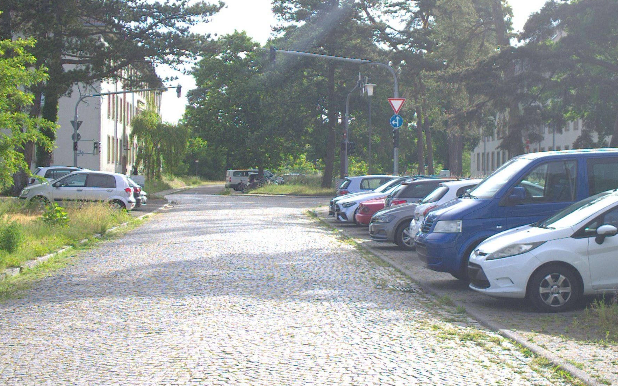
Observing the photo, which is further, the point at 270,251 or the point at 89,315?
the point at 270,251

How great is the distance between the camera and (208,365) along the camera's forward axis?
940 cm

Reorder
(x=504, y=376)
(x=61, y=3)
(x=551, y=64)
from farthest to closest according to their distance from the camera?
(x=61, y=3) > (x=551, y=64) > (x=504, y=376)

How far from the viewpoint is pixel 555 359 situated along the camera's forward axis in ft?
34.6

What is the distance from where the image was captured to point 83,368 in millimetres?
9312

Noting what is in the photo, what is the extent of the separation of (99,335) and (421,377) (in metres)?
3.53

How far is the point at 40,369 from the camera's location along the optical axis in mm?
9277

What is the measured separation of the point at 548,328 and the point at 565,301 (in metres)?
1.29

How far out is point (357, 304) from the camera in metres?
14.6

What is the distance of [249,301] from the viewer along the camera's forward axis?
14.1m

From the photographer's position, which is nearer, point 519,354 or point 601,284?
point 519,354

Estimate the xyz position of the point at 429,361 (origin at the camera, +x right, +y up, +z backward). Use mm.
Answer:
(1014, -1412, -10111)

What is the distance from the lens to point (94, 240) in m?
25.6

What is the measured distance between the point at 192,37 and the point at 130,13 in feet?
10.4

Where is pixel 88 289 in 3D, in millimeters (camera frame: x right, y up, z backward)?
(-2948, -1277, -16024)

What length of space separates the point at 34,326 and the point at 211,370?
3662 millimetres

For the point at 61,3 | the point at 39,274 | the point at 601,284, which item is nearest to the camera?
the point at 601,284

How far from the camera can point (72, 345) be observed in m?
10.4

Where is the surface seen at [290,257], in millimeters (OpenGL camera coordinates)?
(-332, -1149, -21583)

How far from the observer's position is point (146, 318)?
41.3 feet

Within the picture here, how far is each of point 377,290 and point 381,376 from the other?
7578 millimetres

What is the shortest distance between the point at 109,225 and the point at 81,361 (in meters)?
20.3

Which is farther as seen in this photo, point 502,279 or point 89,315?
point 502,279
